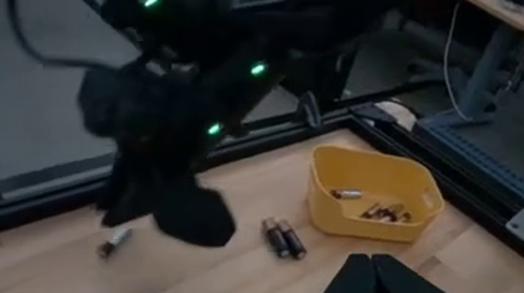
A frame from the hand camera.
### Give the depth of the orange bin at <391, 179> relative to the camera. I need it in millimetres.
That's 610 millimetres.

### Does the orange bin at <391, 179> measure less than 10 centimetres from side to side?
no

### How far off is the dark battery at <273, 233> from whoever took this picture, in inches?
The depth is 20.0 inches.

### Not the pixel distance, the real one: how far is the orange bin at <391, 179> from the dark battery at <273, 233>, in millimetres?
183 millimetres or so.

